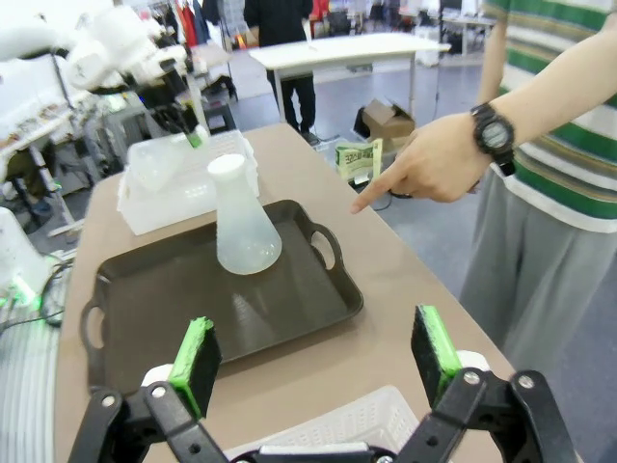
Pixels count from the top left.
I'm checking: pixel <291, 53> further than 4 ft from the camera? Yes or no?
Yes.
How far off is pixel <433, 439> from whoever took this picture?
I'd say 0.2 ft.
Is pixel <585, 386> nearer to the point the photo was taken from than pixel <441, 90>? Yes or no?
Yes.
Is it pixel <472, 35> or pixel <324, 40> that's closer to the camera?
Pixel <324, 40> is nearer.
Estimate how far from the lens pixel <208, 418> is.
I'd say 1.2 ft.
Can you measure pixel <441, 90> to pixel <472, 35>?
Just about 7.3 ft.
